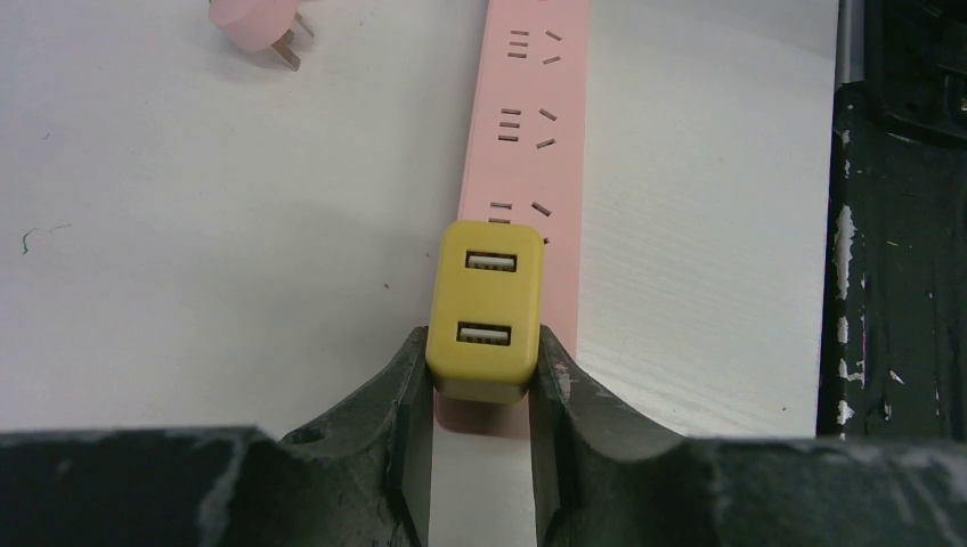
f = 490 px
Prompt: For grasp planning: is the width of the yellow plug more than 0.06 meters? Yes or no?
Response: No

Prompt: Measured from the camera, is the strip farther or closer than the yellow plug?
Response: Farther

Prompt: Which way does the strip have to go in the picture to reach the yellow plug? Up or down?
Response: Down

